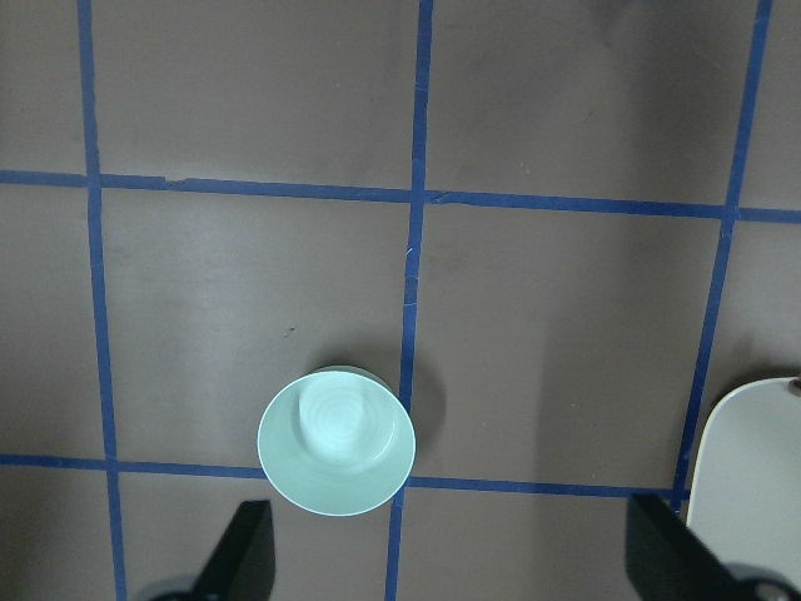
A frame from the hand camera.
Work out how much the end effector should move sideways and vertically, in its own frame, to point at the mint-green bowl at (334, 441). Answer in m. left by 0.073 m, down by 0.095 m
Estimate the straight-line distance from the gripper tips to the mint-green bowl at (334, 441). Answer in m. 0.346 m
